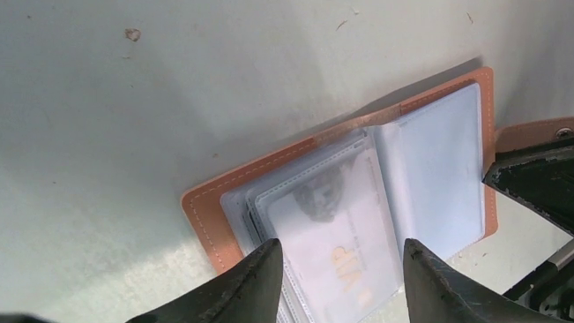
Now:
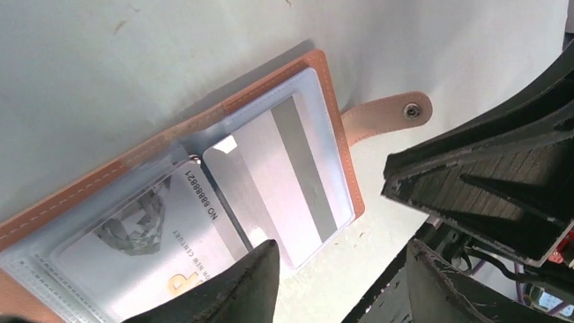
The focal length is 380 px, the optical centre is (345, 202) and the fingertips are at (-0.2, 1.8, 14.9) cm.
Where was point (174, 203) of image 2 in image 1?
[351, 184]
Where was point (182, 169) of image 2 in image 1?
[363, 155]
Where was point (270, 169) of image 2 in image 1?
[425, 171]
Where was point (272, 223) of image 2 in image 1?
[416, 222]
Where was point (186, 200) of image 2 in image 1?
[361, 184]
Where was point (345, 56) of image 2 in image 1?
[510, 77]
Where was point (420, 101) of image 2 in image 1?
out of view
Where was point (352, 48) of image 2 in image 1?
[517, 70]
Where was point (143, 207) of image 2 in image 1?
[330, 182]
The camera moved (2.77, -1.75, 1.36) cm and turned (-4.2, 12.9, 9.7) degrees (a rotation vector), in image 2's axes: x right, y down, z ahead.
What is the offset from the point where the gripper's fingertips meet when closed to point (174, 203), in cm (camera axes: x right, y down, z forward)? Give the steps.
In image 1: (351, 184)
Lens distortion: small
With the camera's turn undone = (351, 184) rotated by (4.2, -12.9, -9.7) degrees = (259, 162)
Disparity in x = 259 - 174 = 85 px
Pixels from centre = 259 - 345 = -86 px
Depth = (focal length · move right - pixels from centre · move ahead) / disparity = (380 · 2.77 - (-86) · 1.36) / 85 = (1052.6 - (-116.96)) / 85 = 1169.56 / 85 = 13.8 cm
Right of the camera = (x - centre x) · depth / focal length = (174 - 345) · 13.8 / 380 = -6.2 cm
Down from the camera = (y - centre y) · depth / focal length = (203 - 202) · 13.8 / 380 = 0.0 cm
From the fingertips = (right, down, depth) - fingertips = (-6.2, 0.0, 13.8) - (-0.2, 1.8, 14.9) = (-6.0, -1.8, -1.1) cm
If I closed now, would that point be between the fingertips? no
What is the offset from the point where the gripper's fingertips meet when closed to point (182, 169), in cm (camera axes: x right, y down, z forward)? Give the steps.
In image 1: (363, 155)
Lens distortion: small
With the camera's turn undone = (363, 155) rotated by (4.2, -12.9, -9.7) degrees = (266, 130)
Disparity in x = 266 - 182 = 84 px
Pixels from centre = 266 - 345 = -79 px
Depth = (focal length · move right - pixels from centre · move ahead) / disparity = (380 · 2.77 - (-79) · 1.36) / 84 = (1052.6 - (-107.44)) / 84 = 1160.04 / 84 = 13.8 cm
Right of the camera = (x - centre x) · depth / focal length = (182 - 345) · 13.8 / 380 = -5.9 cm
Down from the camera = (y - centre y) · depth / focal length = (169 - 202) · 13.8 / 380 = -1.2 cm
From the fingertips = (right, down, depth) - fingertips = (-5.9, -1.2, 13.8) - (-0.2, 1.8, 14.9) = (-5.7, -3.0, -1.1) cm
If I closed now, would that point be between the fingertips? no
